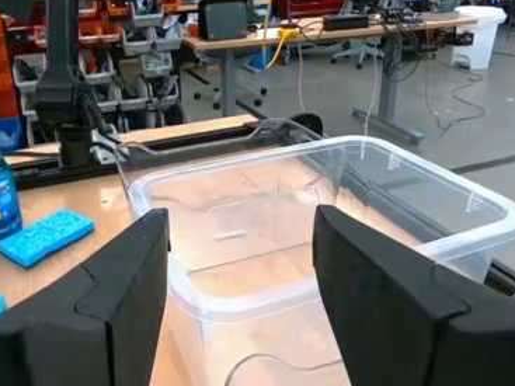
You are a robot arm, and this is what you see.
When the blue sponge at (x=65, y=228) is dragged toward the photo's centre, which side of it trails, right or left? Answer: Left
Starting at the middle of the photo, does the path to the blue sponge head towards or away from the right border? Answer: Away from
